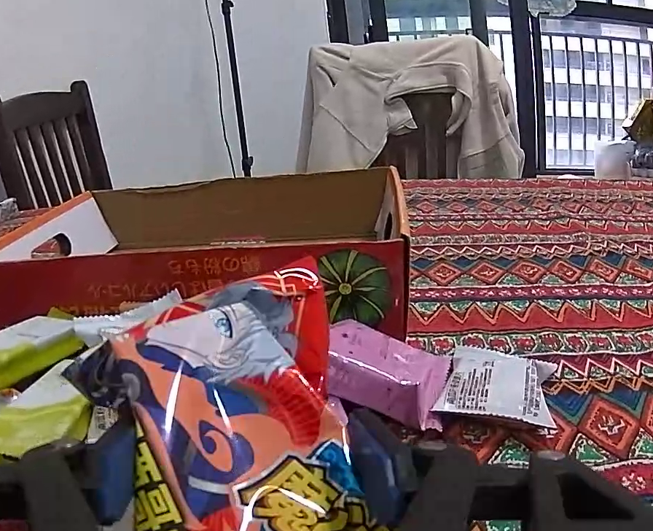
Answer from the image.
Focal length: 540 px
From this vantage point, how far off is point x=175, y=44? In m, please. about 1.890 m
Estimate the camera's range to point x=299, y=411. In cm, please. about 13.3 cm
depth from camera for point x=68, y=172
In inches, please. about 45.8 in
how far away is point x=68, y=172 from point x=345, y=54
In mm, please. about 721 mm
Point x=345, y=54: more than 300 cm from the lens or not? no
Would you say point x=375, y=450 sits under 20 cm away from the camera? yes
